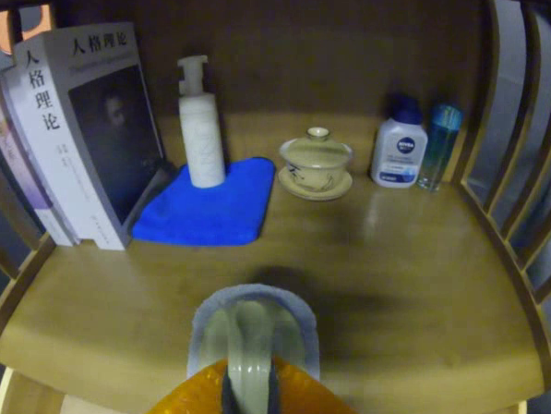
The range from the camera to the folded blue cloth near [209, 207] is 304 mm.
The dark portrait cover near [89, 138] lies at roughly 216 mm from the camera.
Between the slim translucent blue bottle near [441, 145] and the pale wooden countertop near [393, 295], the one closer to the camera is the pale wooden countertop.
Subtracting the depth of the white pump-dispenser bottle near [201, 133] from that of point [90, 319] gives -111 mm.
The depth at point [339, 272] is 254 mm.
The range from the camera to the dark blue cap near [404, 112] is 303 mm.
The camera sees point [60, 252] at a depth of 274 mm.
